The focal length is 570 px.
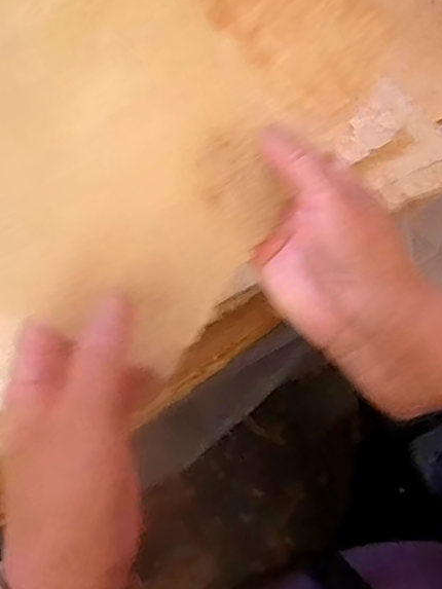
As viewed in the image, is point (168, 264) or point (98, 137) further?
point (168, 264)

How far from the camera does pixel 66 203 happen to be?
0.286 m

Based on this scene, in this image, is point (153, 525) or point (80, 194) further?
point (153, 525)

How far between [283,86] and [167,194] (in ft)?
0.326

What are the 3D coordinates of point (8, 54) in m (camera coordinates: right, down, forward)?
(-0.104, -0.117, 0.260)

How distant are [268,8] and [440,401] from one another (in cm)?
24.0

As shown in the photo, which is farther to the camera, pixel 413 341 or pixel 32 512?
pixel 413 341

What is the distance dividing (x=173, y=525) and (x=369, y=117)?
63.0 centimetres

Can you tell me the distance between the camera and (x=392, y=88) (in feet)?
1.596

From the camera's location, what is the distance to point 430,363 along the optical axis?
0.940 ft

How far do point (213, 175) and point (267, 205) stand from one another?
0.037 meters

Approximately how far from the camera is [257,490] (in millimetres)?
881

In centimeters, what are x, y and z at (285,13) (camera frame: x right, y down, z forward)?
(4.1, -17.5, 33.6)

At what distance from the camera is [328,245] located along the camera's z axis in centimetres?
28.9

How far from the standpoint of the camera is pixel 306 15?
34.1cm

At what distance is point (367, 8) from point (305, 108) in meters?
0.091

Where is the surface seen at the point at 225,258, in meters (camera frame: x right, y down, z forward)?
(0.002, -0.022, 0.330)

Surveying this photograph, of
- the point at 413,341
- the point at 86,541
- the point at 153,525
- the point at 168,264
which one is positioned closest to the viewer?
the point at 86,541

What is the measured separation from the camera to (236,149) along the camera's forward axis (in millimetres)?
320

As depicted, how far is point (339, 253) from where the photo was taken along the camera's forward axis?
0.287 metres

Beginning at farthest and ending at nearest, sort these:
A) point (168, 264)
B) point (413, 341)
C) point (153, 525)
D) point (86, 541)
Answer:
1. point (153, 525)
2. point (168, 264)
3. point (413, 341)
4. point (86, 541)

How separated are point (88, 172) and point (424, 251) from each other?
0.300 metres

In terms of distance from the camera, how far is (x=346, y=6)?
1.142 ft
